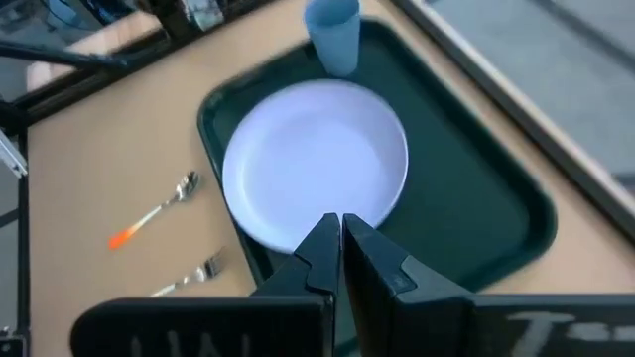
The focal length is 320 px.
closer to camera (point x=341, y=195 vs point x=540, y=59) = point x=341, y=195
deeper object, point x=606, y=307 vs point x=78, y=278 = point x=78, y=278
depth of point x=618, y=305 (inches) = 1.4
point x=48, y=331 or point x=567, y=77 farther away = point x=567, y=77
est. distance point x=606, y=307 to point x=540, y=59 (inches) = 70.5
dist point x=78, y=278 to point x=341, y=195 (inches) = 16.5
